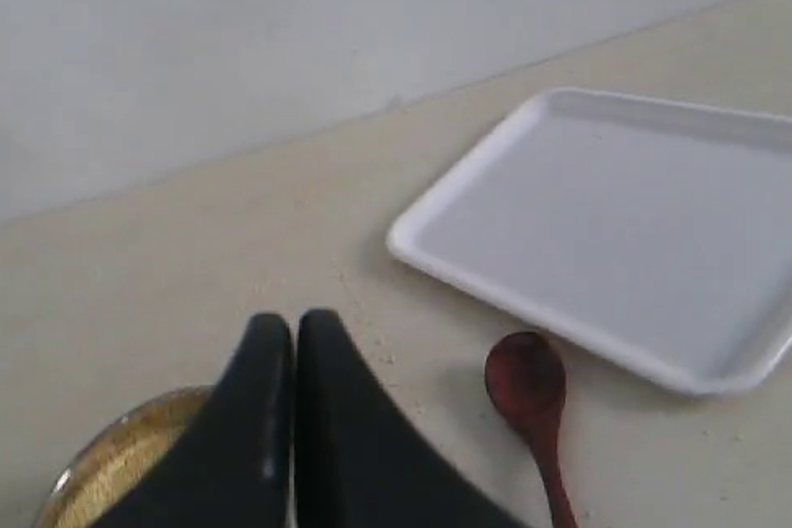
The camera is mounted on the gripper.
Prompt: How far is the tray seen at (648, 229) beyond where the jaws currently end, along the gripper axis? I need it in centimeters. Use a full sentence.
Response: Projected onto the approach axis, the distance from the fingertips to the tray seen at (648, 229) comes to 32.6 cm.

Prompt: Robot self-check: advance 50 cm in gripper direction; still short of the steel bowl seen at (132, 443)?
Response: No

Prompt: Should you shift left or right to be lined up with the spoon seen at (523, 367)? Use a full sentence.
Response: To grasp the spoon seen at (523, 367), the jaws have to slide right.

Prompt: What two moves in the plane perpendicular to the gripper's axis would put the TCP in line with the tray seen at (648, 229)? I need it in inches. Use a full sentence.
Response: The sideways and vertical offset from the gripper's axis to the tray seen at (648, 229) is 8.2 in right and 5.3 in down.

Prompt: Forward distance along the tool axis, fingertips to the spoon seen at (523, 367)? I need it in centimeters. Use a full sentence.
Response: The spoon seen at (523, 367) lies ahead of the gripper tips, along the gripper axis, by 24.6 cm.

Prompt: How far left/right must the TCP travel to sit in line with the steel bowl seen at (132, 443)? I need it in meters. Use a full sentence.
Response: The lateral move that lines the hand up with the steel bowl seen at (132, 443) is 0.088 m left.

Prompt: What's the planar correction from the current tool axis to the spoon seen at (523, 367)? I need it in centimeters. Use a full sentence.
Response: To center the spoon seen at (523, 367) on the tool axis, the gripper moves 11.9 cm right and 17.4 cm down.

